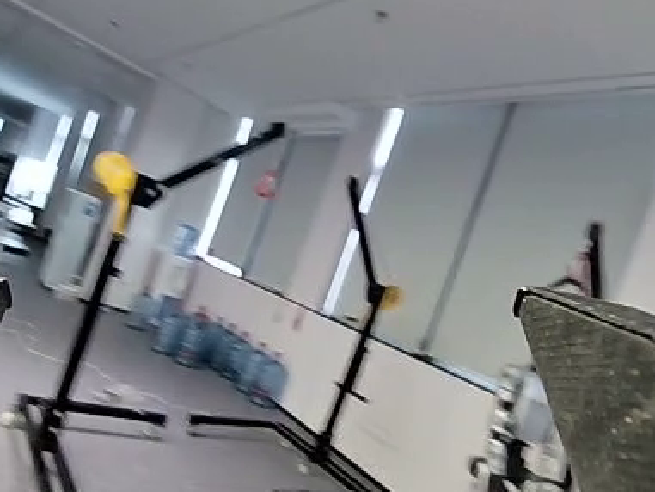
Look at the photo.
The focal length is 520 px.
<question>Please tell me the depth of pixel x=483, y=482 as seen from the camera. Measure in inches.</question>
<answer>approximately 76.9in</answer>
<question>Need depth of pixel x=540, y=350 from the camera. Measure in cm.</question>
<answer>approximately 9.6cm</answer>
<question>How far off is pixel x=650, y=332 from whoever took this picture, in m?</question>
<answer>approximately 0.071m</answer>
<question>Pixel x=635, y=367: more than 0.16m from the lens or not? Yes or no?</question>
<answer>no</answer>
